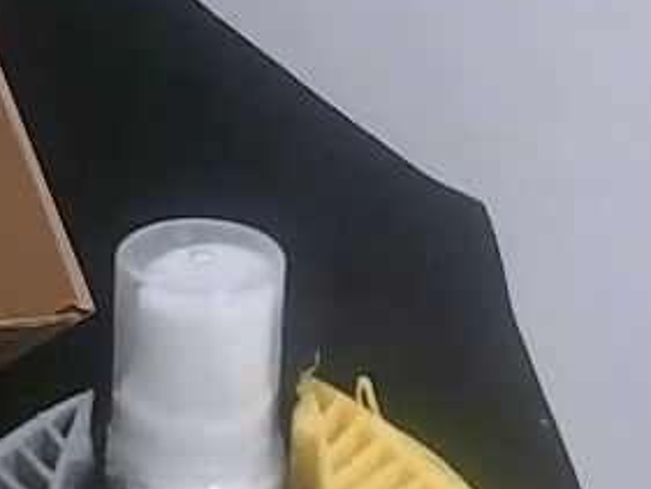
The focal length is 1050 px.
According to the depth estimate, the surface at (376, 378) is 53.0 centimeters from the camera.
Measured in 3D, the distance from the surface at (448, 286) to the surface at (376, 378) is 17.4 centimeters.
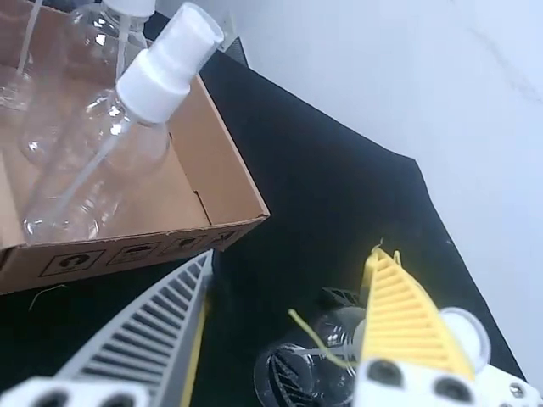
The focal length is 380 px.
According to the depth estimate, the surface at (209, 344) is 24.8 centimeters from the camera.
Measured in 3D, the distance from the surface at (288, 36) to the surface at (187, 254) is 79.9 centimeters.
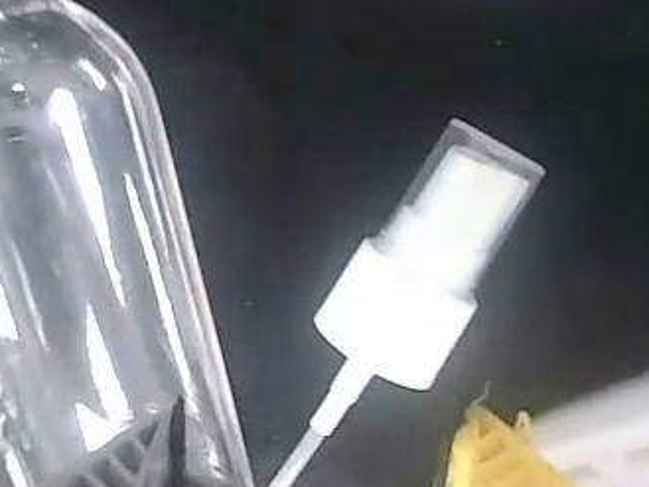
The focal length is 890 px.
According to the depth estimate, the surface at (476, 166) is 14.4 centimeters from the camera.
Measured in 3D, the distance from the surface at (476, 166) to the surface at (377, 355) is 3.4 centimeters.
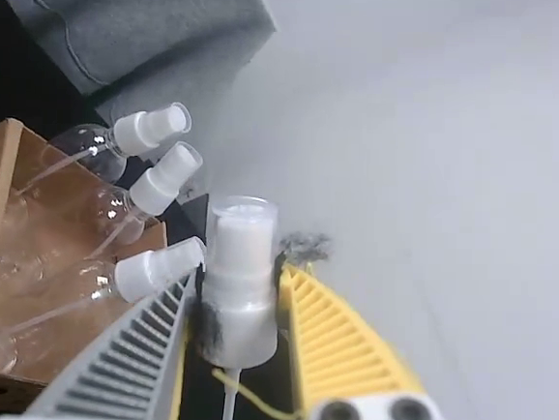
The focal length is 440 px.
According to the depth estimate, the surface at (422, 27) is 86.3 centimeters from the camera.
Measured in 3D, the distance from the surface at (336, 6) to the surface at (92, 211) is 81.4 centimeters.
